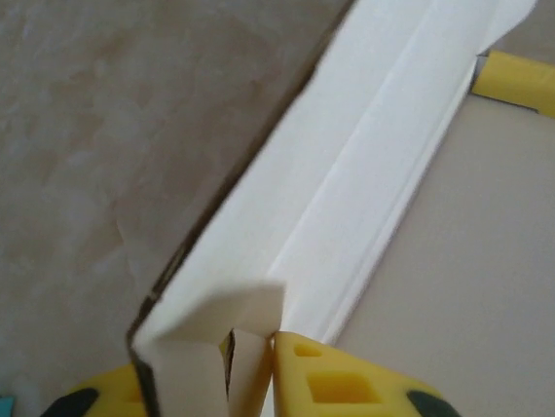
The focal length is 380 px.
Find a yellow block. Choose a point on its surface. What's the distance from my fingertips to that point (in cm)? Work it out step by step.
Where the fingertips would meet: pixel (252, 351), depth: about 9.4 cm
Yellow block: pixel (512, 79), depth: about 22.0 cm
Forward = object depth - fingertip depth = 22.0 - 9.4 = 12.6 cm
Right of the fingertips: about 15.2 cm
Down from the fingertips: about -11.1 cm
Total distance = sqrt(forward^2 + right^2 + down^2) = sqrt(12.6^2 + 15.2^2 + (-11.1)^2) = 22.6 cm
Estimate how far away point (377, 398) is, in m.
0.063
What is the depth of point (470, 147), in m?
0.230
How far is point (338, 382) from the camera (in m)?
0.072
